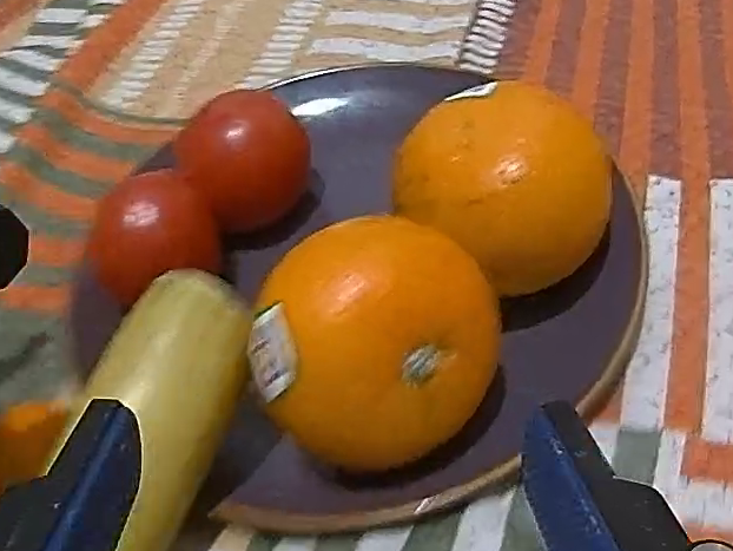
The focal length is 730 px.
If this image were projected onto a see-through screen, is the dark plate at (567, 338) on the right or left for viewers behind the screen?
[1] right
[2] left
2
Someone facing the camera is told to glance toward the dark plate at (567, 338). With 12 o'clock straight ahead, should they glance nearer 9 o'clock or 3 o'clock?
[1] 3 o'clock
[2] 9 o'clock
2
